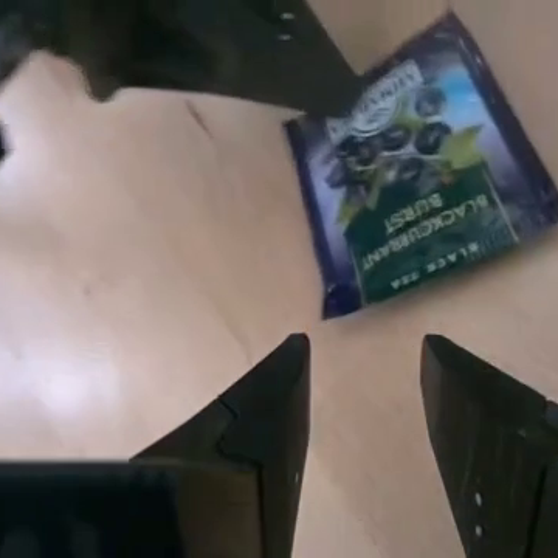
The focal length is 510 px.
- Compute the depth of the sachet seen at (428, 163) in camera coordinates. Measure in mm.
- Approx. 140 millimetres.
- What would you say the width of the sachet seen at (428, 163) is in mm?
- Approx. 65 millimetres.
